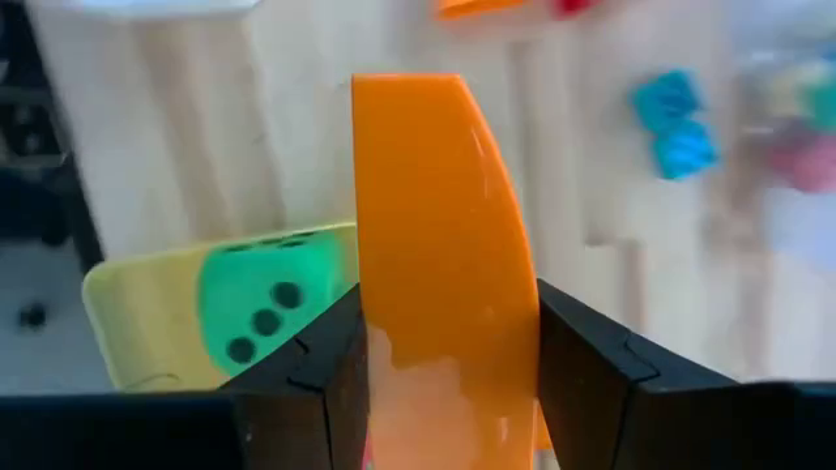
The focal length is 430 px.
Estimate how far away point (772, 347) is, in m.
0.345
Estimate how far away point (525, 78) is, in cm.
30.0
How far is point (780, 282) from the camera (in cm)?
33.4
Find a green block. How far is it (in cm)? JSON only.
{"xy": [271, 281], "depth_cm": 24.1}
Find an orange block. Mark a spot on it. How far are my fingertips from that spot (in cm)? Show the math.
Where the fingertips would meet: at (457, 307), depth ≈ 10.9 cm
Orange block: at (448, 287), depth ≈ 8.7 cm
Forward = object depth − fingertip depth = 8.7 − 10.9 = -2.2 cm
Right of the fingertips ≈ -0.4 cm
Down from the fingertips ≈ -0.8 cm
Straight-line distance = √(forward² + right² + down²) = √((-2.2)² + (-0.4)² + (-0.8)²) = 2.4 cm
